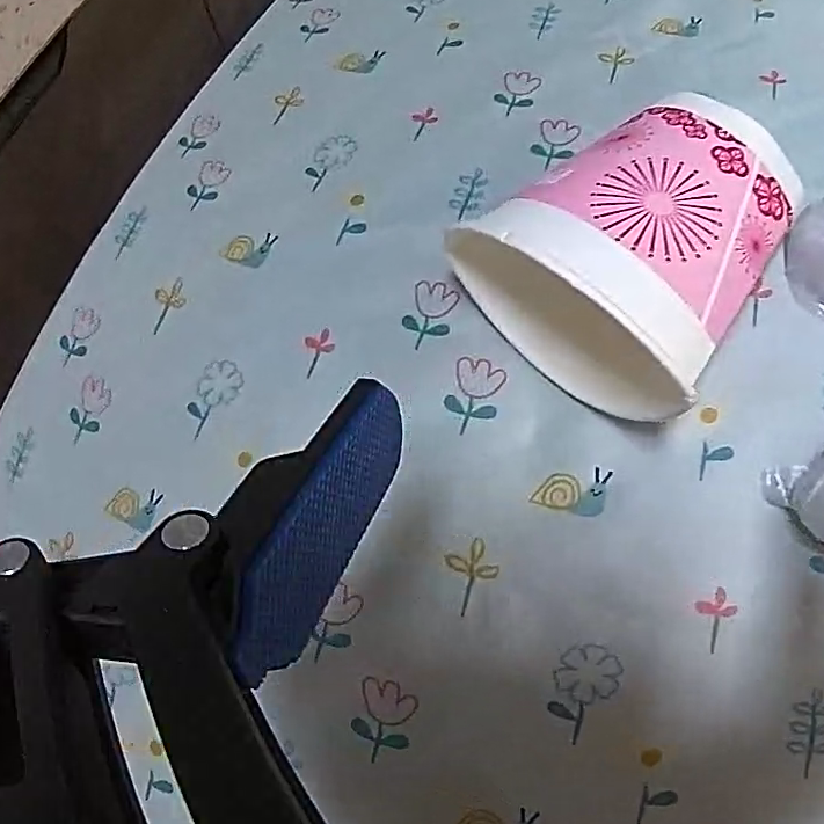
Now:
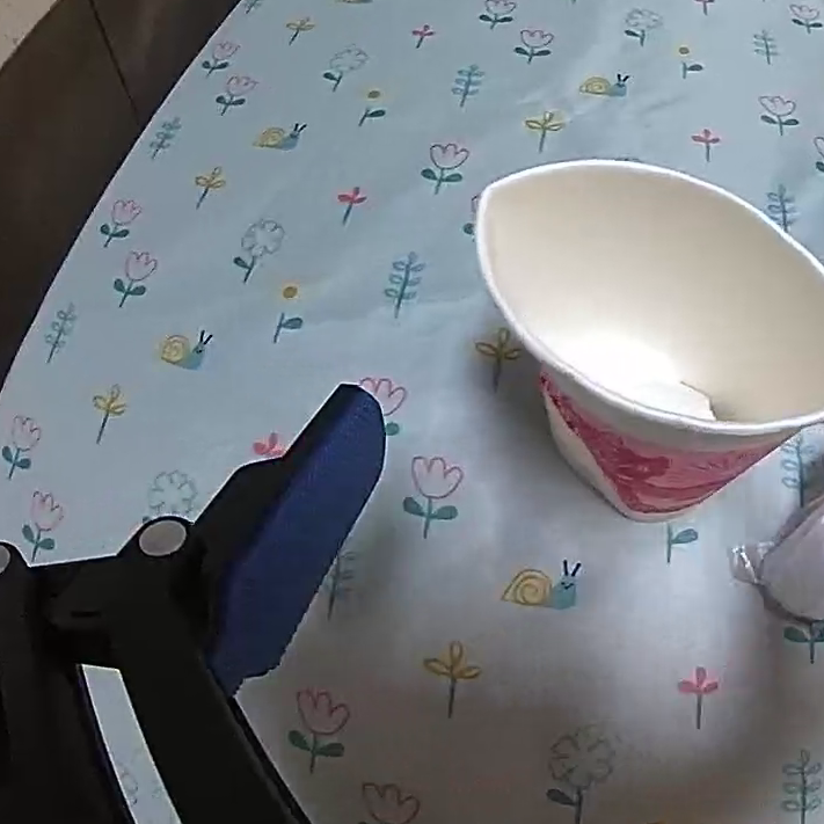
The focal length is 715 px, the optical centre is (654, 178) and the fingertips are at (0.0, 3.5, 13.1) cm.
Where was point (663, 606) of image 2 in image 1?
[690, 522]
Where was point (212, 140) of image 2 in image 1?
[294, 64]
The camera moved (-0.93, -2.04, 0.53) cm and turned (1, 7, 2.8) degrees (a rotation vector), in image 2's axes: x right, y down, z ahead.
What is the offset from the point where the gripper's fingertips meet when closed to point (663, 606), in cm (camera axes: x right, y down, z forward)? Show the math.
Match in image 1: (690, 522)
Lens distortion: too large to triangulate
Estimated depth ≈ 16.5 cm
Right of the camera ≈ 0.2 cm
Down from the camera ≈ 11.4 cm
Offset = (right, down, depth) − fingertips = (0.2, 11.4, 16.5) − (0.0, 3.5, 13.1) = (0.2, 7.9, 3.4) cm
Between the fingers? no
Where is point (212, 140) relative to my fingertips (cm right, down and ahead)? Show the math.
Match in image 1: (294, 64)
Lens distortion: too large to triangulate
Estimated depth ≈ 25.0 cm
Right of the camera ≈ -18.0 cm
Down from the camera ≈ -1.5 cm
Offset = (right, down, depth) − fingertips = (-18.0, -1.5, 25.0) − (0.0, 3.5, 13.1) = (-18.0, -5.0, 11.9) cm
Between the fingers? no
